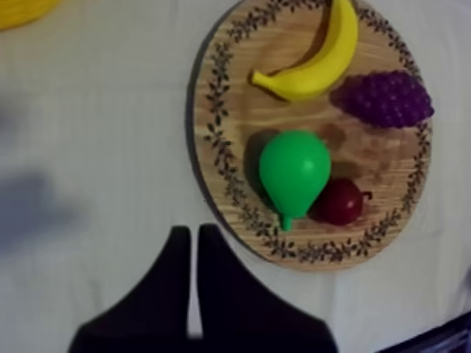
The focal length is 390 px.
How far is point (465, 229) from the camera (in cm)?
47.1
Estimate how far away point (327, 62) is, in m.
0.365
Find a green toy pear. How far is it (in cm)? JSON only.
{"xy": [295, 160], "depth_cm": 33.7}
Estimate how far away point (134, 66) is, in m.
0.354
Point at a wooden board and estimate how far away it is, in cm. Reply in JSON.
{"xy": [267, 35], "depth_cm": 37.9}
